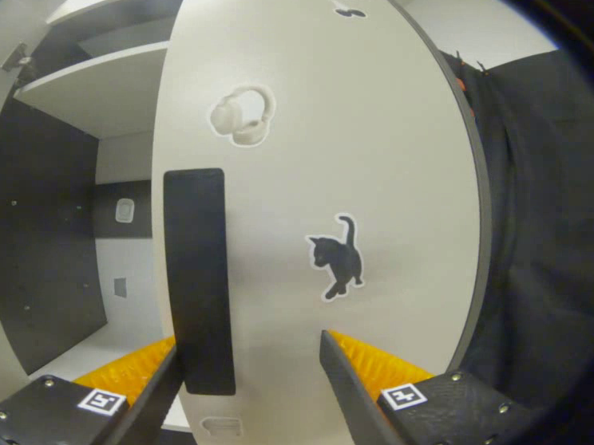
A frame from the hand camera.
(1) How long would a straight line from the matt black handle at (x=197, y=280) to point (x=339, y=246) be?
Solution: 3.4 in
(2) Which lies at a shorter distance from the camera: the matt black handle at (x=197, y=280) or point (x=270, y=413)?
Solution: the matt black handle at (x=197, y=280)
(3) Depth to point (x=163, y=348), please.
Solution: 4.2 in
